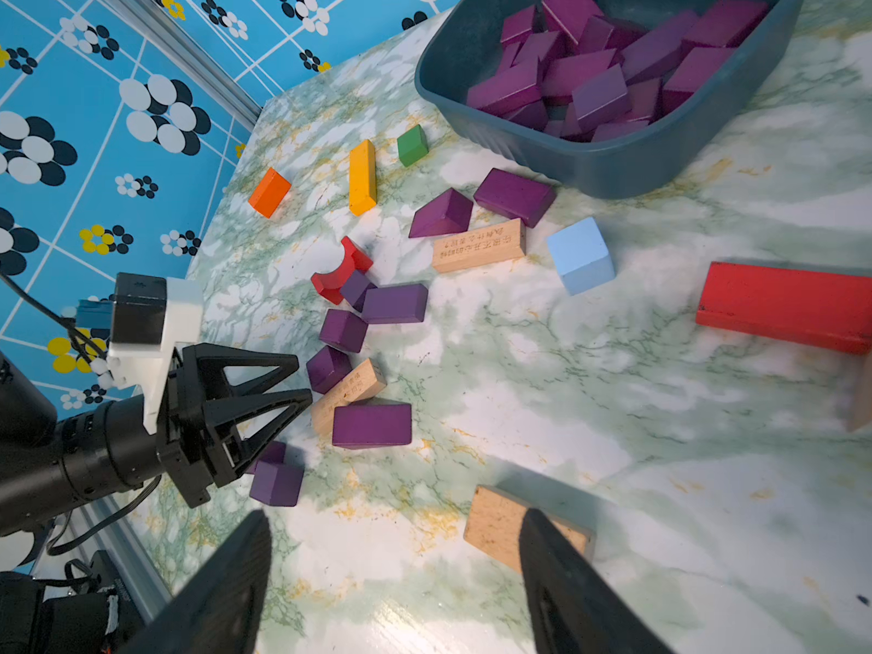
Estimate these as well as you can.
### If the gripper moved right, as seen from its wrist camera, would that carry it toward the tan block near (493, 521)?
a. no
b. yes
b.

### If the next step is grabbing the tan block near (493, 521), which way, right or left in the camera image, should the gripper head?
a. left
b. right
b.

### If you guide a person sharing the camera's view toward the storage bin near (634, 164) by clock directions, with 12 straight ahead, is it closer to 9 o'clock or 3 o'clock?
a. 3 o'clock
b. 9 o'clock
a.

